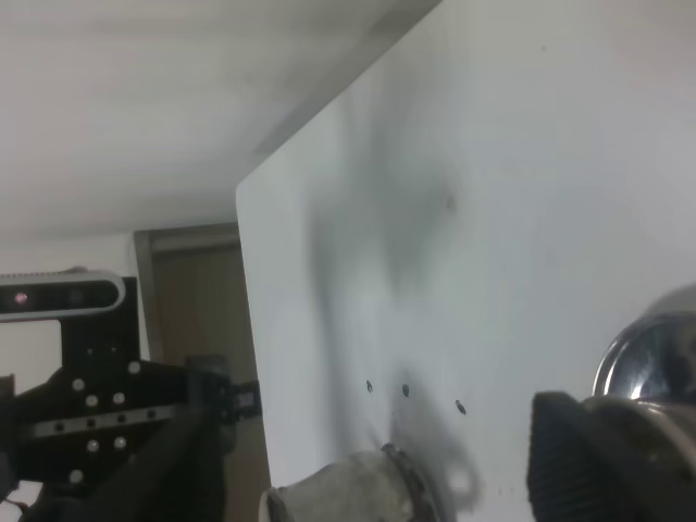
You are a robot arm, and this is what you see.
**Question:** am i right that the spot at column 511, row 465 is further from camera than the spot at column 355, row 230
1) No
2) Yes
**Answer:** 1)

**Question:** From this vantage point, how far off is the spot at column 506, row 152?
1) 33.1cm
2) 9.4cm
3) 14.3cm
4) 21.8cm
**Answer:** 1)

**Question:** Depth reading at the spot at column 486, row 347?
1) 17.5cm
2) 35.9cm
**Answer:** 2)

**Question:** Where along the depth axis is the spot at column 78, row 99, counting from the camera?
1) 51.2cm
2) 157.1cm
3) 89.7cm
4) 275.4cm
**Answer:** 1)

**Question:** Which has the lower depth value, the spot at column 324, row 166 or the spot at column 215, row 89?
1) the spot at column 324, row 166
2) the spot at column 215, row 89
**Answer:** 2)

